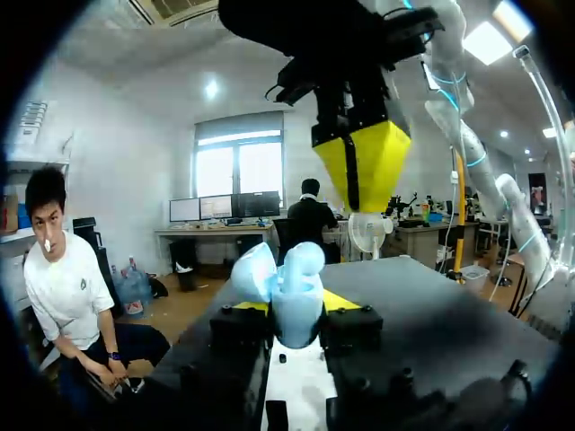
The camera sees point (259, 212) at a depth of 257 cm.
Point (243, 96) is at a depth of 233 cm.
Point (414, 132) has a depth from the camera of 257 cm.
